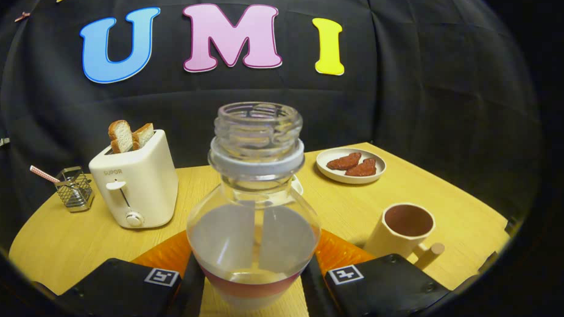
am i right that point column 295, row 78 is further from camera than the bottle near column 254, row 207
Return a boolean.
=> True
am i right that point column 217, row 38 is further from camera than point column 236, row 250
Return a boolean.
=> True
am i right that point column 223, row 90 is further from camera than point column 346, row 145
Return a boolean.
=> False
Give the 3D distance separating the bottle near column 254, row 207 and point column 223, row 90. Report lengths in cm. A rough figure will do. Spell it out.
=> Sixty-one centimetres
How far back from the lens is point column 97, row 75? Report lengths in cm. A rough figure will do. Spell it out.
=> Thirty-seven centimetres
